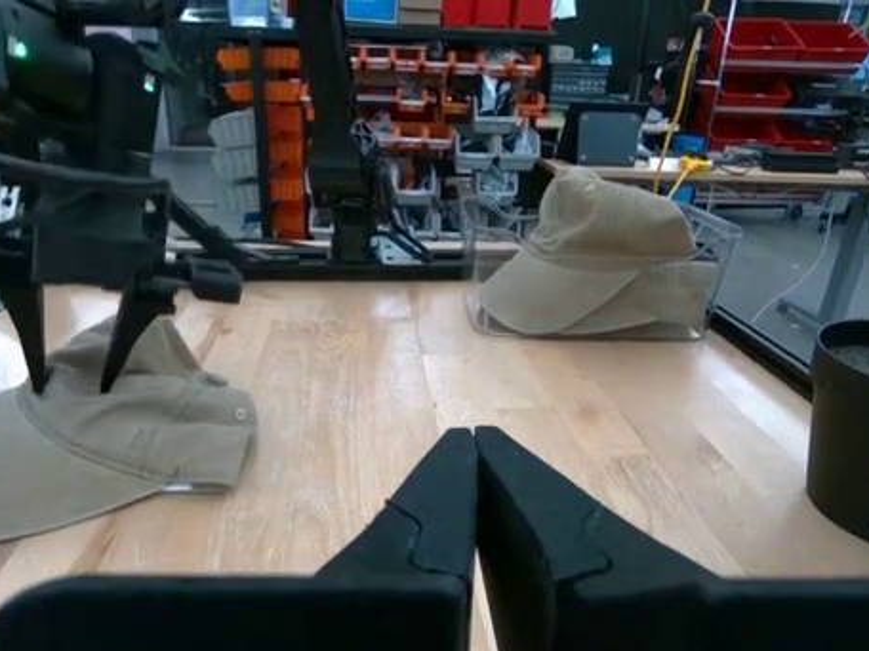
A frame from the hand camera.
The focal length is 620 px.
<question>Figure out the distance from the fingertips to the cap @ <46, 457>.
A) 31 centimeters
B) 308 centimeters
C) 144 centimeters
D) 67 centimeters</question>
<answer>A)</answer>
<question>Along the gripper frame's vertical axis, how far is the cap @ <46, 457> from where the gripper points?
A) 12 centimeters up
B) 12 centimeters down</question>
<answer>B)</answer>
